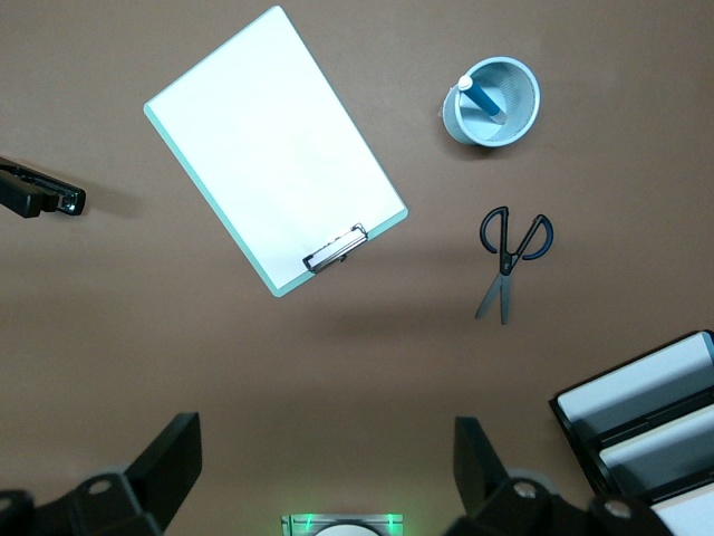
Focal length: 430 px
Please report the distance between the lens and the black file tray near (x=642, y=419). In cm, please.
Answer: 53 centimetres
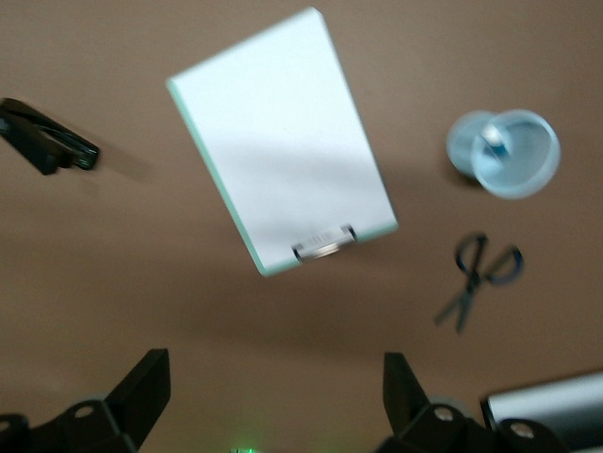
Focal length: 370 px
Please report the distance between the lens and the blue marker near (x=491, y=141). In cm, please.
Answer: 38 centimetres
